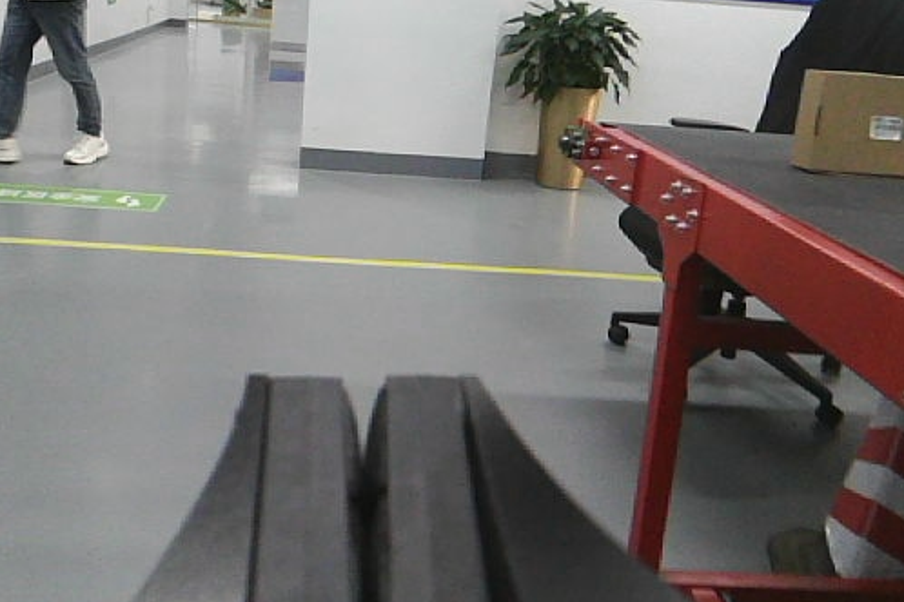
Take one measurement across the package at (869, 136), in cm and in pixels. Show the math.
Real span ≈ 14.5 cm
Edge pixels: (867, 172), (873, 75)
Apparent span = √((873 − 867)² + (172 − 75)²) = 97 px
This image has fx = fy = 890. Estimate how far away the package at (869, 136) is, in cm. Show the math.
Depth = focal length × real span / apparent span = 890 × 14.5 / 97 = 133.0 cm
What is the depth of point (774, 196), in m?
1.16
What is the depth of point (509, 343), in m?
2.47
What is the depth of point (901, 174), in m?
1.35
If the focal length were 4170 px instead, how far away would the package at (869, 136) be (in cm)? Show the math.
Depth = focal length × real span / apparent span = 4170 × 14.5 / 97 = 623.4 cm
